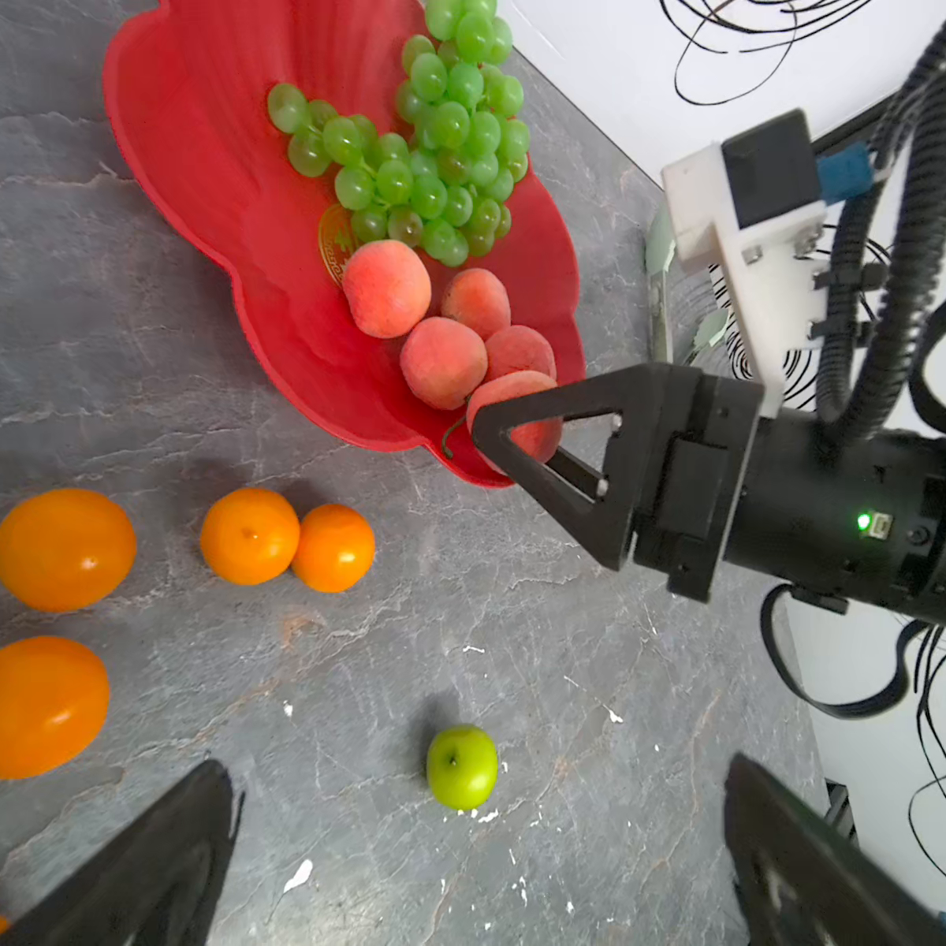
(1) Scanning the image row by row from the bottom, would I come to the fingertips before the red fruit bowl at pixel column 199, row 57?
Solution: Yes
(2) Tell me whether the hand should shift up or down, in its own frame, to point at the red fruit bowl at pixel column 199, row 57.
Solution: Up
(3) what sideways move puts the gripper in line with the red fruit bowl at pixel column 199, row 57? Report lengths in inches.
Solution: 4.2 inches left
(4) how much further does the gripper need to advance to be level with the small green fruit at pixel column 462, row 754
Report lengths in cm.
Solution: Approx. 9.0 centimetres
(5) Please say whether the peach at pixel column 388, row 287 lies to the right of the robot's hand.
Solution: No
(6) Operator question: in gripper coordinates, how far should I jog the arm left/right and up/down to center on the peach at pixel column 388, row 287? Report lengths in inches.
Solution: 1.6 inches left / 2.0 inches up
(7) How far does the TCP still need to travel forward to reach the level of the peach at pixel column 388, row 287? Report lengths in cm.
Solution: Approx. 18.8 centimetres
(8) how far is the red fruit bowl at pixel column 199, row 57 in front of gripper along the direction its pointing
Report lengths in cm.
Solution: Approx. 18.8 centimetres
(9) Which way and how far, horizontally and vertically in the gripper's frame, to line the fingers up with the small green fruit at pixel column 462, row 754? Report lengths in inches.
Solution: 0.3 inches left / 4.4 inches down
